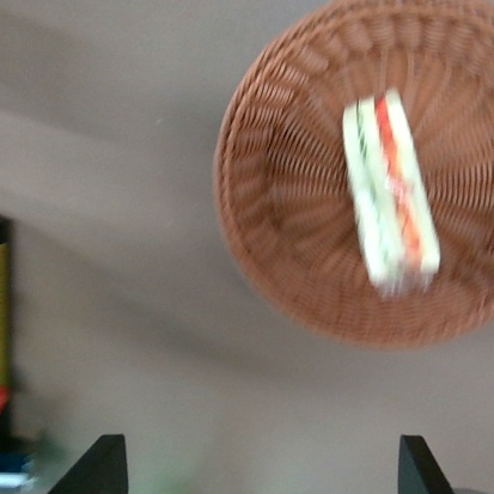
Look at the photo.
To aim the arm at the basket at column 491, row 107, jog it 17 centimeters right and 17 centimeters up.
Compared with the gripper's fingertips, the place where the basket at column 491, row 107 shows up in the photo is higher.
